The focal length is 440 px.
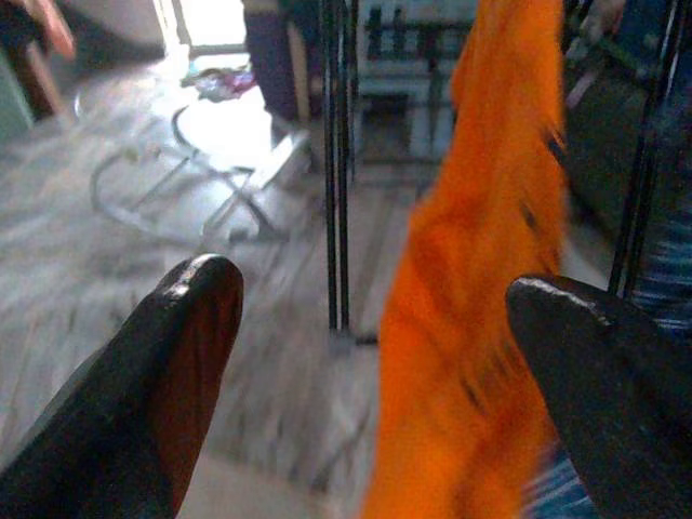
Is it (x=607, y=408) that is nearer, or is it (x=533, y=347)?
(x=607, y=408)

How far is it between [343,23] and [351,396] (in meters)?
0.669

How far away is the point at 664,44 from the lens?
729 mm

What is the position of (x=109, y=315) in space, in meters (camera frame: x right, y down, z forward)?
(-0.551, 0.132, 0.997)

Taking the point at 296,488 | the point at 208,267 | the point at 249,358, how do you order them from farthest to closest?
the point at 249,358 > the point at 296,488 > the point at 208,267

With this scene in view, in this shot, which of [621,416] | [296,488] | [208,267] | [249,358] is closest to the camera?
[621,416]

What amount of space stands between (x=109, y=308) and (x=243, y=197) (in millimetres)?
404

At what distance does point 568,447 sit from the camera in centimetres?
7.8

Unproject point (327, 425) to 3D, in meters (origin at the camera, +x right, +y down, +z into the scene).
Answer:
(-0.042, 0.312, 0.809)

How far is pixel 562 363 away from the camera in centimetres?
7.9

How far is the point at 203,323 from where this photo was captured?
0.076m

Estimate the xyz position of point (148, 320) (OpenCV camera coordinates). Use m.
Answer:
(-0.032, 0.010, 0.069)

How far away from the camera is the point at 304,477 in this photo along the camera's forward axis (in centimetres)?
74.5

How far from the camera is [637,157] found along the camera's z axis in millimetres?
804

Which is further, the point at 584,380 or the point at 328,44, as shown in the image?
the point at 328,44

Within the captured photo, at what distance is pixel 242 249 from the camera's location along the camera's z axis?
1155 mm

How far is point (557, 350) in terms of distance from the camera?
8.1 cm

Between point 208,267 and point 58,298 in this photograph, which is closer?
point 208,267

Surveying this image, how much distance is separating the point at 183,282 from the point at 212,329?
0.010 metres

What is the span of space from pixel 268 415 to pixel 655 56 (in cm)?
94.6

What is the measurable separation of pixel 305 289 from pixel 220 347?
0.966 m

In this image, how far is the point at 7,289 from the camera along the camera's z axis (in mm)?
1058

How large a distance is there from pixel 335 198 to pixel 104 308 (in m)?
0.628
